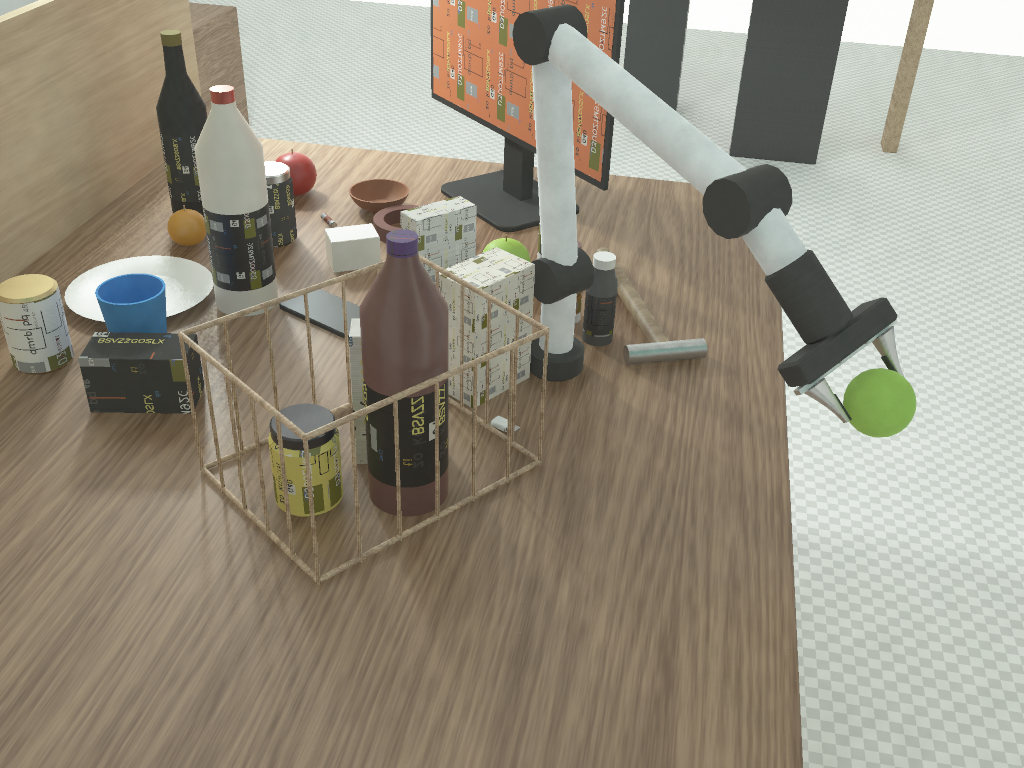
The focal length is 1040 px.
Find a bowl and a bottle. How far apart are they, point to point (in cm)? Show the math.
Bowl: at (378, 194), depth ≈ 182.1 cm
Bottle: at (601, 301), depth ≈ 139.5 cm
Gap in the image plane ≈ 41.7 cm
Depth gap = 182.1 - 139.5 = 42.6 cm
Straight-line distance = √(gap in the image plane² + depth gap²) = √(41.7² + 42.6²) = 59.6 cm
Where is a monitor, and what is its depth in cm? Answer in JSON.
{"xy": [505, 99], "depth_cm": 174.7}
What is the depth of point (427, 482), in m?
1.106
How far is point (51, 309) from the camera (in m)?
1.296
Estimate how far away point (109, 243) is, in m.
1.648
